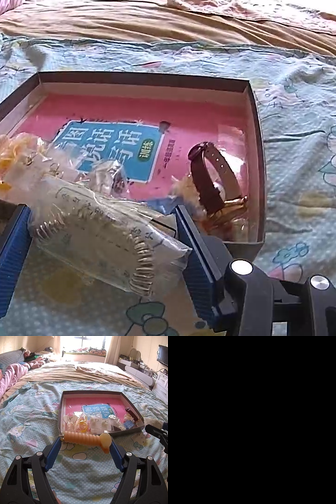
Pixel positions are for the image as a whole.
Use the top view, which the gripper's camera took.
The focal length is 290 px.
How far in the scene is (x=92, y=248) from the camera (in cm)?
10.2

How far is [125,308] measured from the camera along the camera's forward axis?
180mm

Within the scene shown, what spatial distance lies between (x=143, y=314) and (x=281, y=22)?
70.9 cm

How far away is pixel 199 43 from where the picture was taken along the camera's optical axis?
20.08 inches

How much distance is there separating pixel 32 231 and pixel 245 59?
452 mm

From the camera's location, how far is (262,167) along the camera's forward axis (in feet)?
0.761

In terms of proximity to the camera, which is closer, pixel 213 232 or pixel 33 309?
pixel 33 309

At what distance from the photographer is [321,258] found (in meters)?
0.201

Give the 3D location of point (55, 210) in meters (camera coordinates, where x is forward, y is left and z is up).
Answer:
(0.107, 0.045, -0.018)

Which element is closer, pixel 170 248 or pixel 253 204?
pixel 170 248

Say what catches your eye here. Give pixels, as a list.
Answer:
- brown-strap watch [213,176]

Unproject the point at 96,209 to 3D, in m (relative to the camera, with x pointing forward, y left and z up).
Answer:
(0.102, 0.026, -0.015)

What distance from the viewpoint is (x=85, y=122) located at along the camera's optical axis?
13.21 inches

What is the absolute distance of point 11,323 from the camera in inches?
6.24

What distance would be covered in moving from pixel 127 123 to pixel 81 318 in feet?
0.733

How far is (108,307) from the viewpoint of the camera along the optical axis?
0.179 m

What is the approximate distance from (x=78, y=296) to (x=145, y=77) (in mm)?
274

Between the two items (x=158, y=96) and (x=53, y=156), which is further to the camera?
(x=158, y=96)
